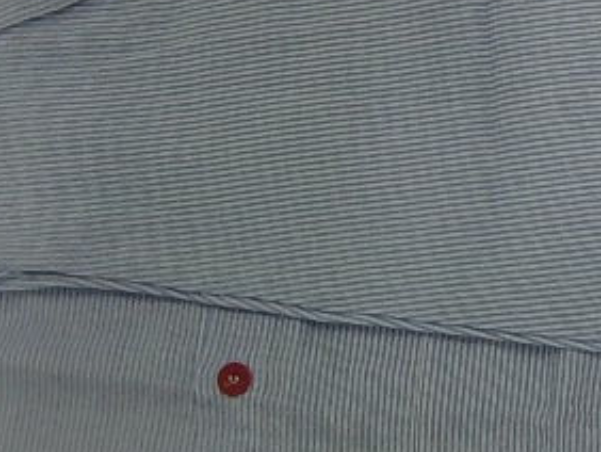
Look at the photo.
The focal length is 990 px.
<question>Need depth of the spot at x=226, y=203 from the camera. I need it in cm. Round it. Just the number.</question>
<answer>40</answer>
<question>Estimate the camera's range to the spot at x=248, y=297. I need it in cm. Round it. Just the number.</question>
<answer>39</answer>
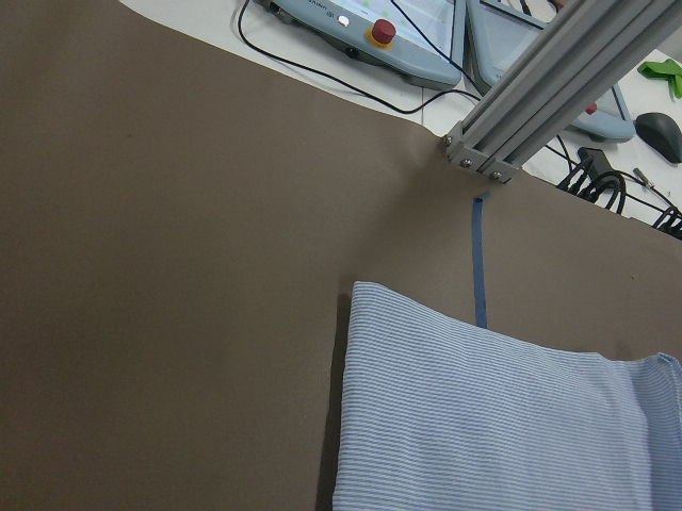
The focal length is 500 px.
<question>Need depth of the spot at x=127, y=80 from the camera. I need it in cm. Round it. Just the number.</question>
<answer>35</answer>
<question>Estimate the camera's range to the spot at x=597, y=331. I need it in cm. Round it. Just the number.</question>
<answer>43</answer>
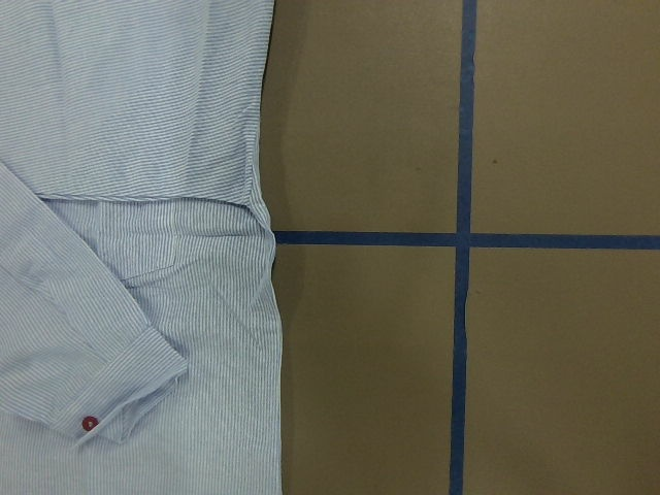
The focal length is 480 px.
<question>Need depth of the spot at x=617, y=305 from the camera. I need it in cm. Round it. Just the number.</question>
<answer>34</answer>
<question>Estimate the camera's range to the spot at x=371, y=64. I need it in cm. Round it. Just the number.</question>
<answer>35</answer>
